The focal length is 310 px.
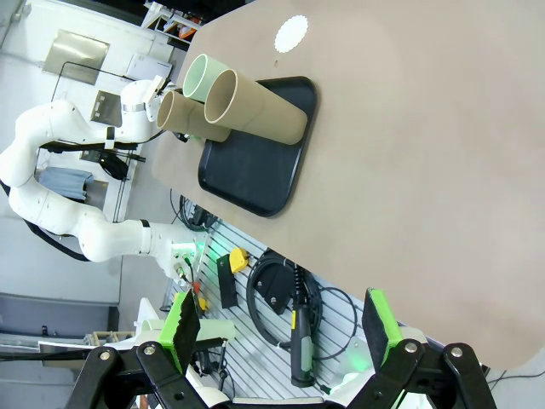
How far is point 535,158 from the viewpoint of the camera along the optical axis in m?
0.244

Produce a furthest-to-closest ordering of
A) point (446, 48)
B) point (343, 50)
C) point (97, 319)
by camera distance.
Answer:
point (97, 319) > point (343, 50) > point (446, 48)

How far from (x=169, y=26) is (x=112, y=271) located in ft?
11.732

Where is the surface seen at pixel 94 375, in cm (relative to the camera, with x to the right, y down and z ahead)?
(-6.0, 5.4, 7.9)

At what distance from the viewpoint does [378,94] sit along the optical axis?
0.410 meters

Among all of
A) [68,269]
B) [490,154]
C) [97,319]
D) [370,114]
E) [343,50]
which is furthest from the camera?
[97,319]

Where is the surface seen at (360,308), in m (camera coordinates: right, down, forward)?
(0.164, 0.182, 0.548)

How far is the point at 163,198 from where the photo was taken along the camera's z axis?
3248mm

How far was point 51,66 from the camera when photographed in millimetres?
2859

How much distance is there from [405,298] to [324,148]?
0.258 m

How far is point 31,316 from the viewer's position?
3686mm

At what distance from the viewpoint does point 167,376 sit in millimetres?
83

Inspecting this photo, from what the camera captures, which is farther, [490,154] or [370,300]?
[490,154]

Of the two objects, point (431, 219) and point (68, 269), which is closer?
point (431, 219)

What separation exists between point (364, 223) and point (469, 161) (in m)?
0.165

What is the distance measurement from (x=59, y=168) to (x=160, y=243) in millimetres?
3495

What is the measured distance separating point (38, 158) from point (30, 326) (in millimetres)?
2862

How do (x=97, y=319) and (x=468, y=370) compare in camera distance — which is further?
(x=97, y=319)

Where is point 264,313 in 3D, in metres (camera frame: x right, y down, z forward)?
(-0.024, 0.253, 0.734)

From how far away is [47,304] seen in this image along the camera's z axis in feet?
12.578

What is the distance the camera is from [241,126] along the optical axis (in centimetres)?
44.5

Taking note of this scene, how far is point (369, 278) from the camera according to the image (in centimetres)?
38.8

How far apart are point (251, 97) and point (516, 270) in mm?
401
